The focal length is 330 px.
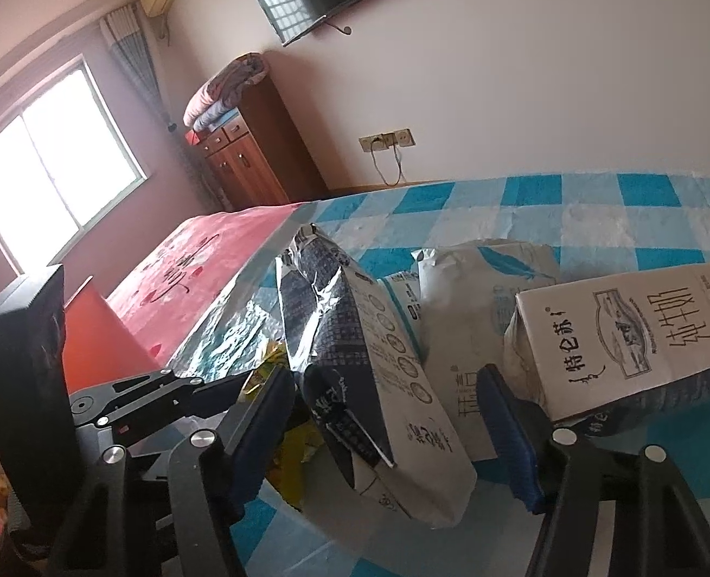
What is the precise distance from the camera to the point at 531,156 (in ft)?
3.908

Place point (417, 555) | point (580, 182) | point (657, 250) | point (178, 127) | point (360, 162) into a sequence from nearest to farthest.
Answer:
point (417, 555), point (657, 250), point (580, 182), point (360, 162), point (178, 127)

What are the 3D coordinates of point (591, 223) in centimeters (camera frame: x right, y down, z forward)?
(18.5, -5.2, 21.1)

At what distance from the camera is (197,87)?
2217 mm

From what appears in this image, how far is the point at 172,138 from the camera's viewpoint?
93.70 inches

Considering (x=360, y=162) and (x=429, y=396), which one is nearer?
(x=429, y=396)

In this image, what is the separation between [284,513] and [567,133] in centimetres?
142.0

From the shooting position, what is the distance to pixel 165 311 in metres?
0.781

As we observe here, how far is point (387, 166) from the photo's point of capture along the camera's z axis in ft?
5.851

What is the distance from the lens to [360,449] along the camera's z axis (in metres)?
0.091

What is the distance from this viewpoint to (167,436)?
239 millimetres

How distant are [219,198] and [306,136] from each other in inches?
44.85

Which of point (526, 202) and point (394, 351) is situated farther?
point (526, 202)

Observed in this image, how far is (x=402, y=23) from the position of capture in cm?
107.0

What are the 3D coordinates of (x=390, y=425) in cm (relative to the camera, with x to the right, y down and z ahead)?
(1.0, 4.1, 9.3)

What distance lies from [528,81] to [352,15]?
0.849 meters

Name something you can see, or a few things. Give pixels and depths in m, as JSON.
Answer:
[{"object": "pale grey-white pouch", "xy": [473, 286], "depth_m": 0.171}, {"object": "pink bed", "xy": [197, 264], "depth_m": 0.921}]

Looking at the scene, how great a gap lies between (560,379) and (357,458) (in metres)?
0.073
